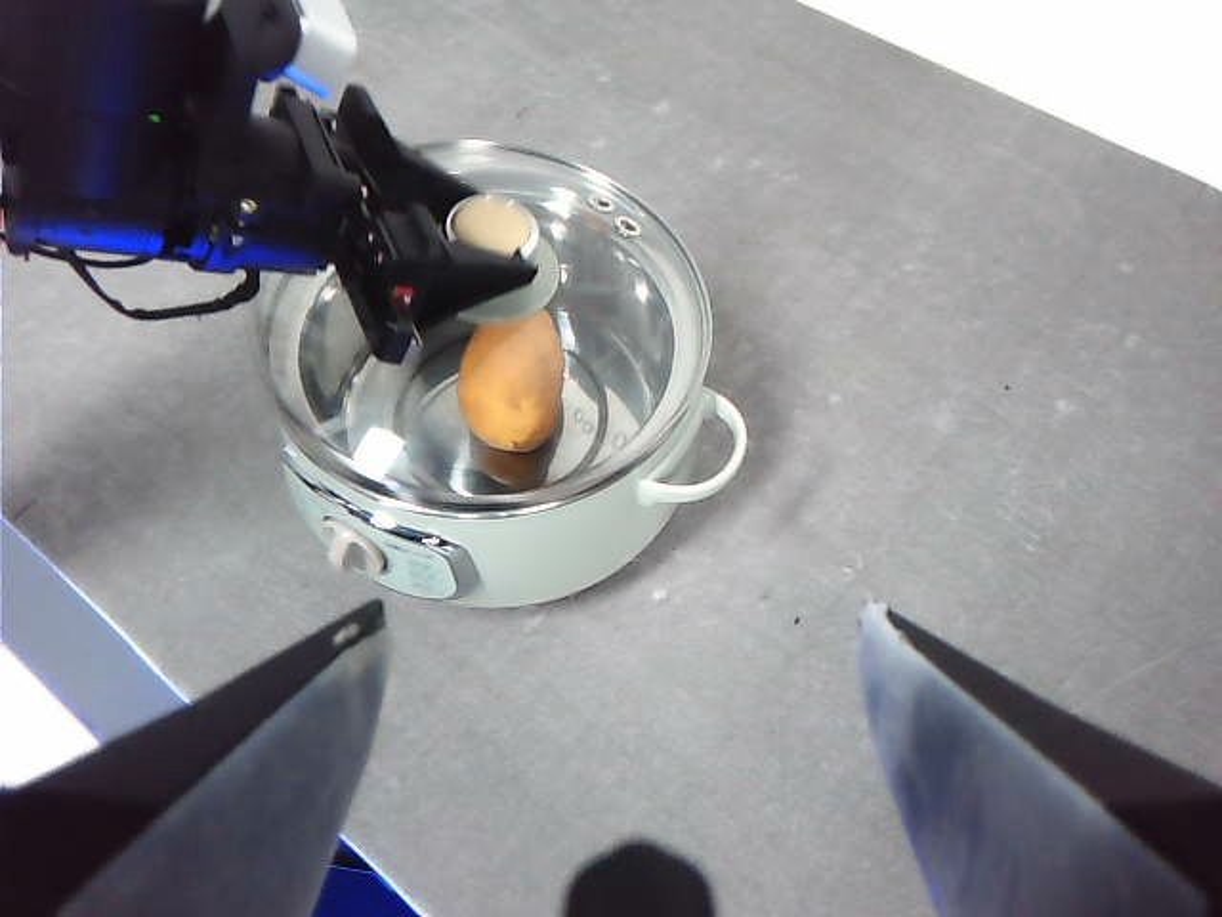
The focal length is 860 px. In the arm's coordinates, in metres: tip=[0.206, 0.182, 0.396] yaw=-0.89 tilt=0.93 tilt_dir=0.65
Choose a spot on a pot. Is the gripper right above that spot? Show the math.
Pot: pixel (575, 545)
Going straight down, the gripper lands at: (582, 891)
Error right in the picture ~ -0.011 m
Error up in the picture ~ 0.153 m
Picture right, in the arm's axes = (cos(yaw), sin(yaw)) = (cos(-0.89), sin(-0.89)) = (0.629, -0.777)
Picture up, in the arm's axes = (-sin(yaw), cos(yaw)) = (0.777, 0.629)
Move = error right * picture right + error up * picture up = -0.011 * (0.629, -0.777) + 0.153 * (0.777, 0.629) = (0.112, 0.105) m
Goal = tip + move = (0.206, 0.182) + (0.112, 0.105) = (0.318, 0.287) m
Length of the move = sqrt(0.112**2 + 0.105**2) = 0.154 m
Lined up (within 0.02 m)? 0.154 >= 0.02, so no
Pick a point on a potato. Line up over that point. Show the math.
Potato: pixel (512, 383)
Going straight down, the gripper lands at: (582, 891)
Error right in the picture ~ -0.051 m
Error up in the picture ~ 0.250 m
Picture right, in the arm's axes = (cos(yaw), sin(yaw)) = (cos(-0.89), sin(-0.89)) = (0.629, -0.777)
Picture up, in the arm's axes = (-sin(yaw), cos(yaw)) = (0.777, 0.629)
Move = error right * picture right + error up * picture up = -0.051 * (0.629, -0.777) + 0.250 * (0.777, 0.629) = (0.162, 0.197) m
Goal = tip + move = (0.206, 0.182) + (0.162, 0.197) = (0.368, 0.379) m
Length of the move = sqrt(0.162**2 + 0.197**2) = 0.255 m
Lined up before moving (within 0.02 m)? 0.255 >= 0.02, so no
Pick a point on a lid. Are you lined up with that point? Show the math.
Lid: pixel (575, 287)
Going straight down, the gripper lands at: (582, 891)
Error right in the picture ~ -0.018 m
Error up in the picture ~ 0.319 m
Picture right, in the arm's axes = (cos(yaw), sin(yaw)) = (cos(-0.89), sin(-0.89)) = (0.629, -0.777)
Picture up, in the arm's axes = (-sin(yaw), cos(yaw)) = (0.777, 0.629)
Move = error right * picture right + error up * picture up = -0.018 * (0.629, -0.777) + 0.319 * (0.777, 0.629) = (0.237, 0.215) m
Goal = tip + move = (0.206, 0.182) + (0.237, 0.215) = (0.443, 0.397) m
Length of the move = sqrt(0.237**2 + 0.215**2) = 0.320 m
Lined up (within 0.02 m)? 0.320 >= 0.02, so no
